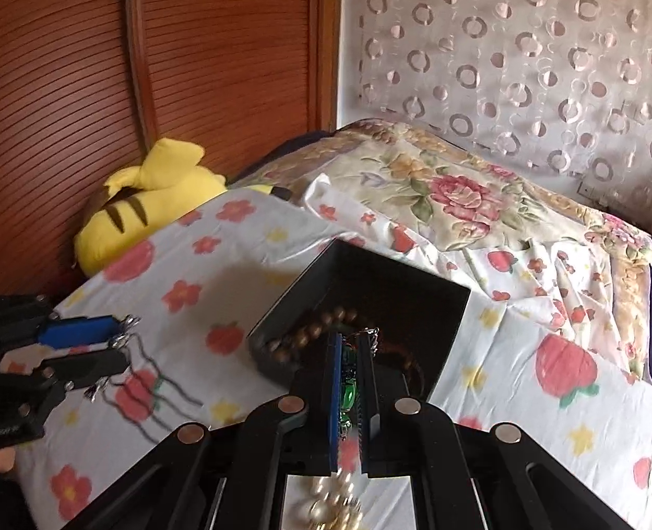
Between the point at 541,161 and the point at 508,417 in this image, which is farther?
the point at 541,161

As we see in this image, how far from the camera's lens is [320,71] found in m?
1.14

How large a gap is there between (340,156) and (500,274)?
2.143 ft

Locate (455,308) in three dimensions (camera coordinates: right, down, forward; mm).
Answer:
(104, 35, 244)

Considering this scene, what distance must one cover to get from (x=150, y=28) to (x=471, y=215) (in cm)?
104.1

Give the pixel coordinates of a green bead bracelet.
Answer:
[348,396]

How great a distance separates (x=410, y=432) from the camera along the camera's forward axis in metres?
0.07

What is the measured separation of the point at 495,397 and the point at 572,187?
1.93 metres

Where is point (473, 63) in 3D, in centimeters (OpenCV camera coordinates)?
(83.3, -117.4, 145.4)

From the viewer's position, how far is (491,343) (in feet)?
0.88

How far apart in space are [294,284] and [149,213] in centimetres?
52.6

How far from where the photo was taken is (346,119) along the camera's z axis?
220.6 centimetres

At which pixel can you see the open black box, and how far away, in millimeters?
(365, 312), 297 millimeters

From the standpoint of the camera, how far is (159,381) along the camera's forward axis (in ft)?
0.81

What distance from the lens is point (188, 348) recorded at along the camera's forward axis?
10.70 inches

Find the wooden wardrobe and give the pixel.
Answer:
(115, 67)

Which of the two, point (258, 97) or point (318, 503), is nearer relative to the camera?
point (318, 503)

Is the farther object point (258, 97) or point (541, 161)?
point (541, 161)

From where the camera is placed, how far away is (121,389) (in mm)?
235

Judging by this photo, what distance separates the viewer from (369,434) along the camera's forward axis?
0.07 meters
